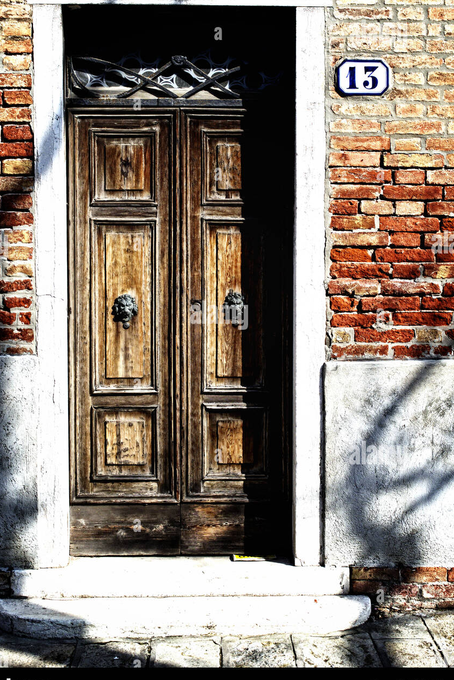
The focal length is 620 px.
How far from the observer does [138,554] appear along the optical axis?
3.59m

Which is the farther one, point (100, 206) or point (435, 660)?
point (100, 206)

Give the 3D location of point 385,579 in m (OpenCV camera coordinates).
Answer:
(0.86, 1.30, 3.41)

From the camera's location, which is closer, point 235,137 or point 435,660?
point 435,660

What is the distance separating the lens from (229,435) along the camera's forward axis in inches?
144

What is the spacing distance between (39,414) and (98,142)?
1566 mm

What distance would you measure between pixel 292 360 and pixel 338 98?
144 centimetres

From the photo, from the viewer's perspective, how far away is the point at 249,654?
2.96 metres

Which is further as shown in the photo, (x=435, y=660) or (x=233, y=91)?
(x=233, y=91)

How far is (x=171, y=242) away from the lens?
11.7ft

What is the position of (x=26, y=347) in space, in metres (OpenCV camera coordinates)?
(-1.08, 0.04, 3.36)

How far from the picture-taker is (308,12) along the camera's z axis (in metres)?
3.31

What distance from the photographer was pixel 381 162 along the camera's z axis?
11.1 ft

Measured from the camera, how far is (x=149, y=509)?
360cm

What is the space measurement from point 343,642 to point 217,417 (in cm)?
134

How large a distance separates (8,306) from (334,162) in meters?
1.92

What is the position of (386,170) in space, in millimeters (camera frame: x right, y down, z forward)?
(862, -917, 3381)

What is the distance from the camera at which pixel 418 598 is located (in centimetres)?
341

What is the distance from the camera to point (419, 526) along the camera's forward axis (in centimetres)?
341

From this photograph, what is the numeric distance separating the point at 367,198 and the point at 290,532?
193cm

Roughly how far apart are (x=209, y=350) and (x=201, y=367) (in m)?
0.11
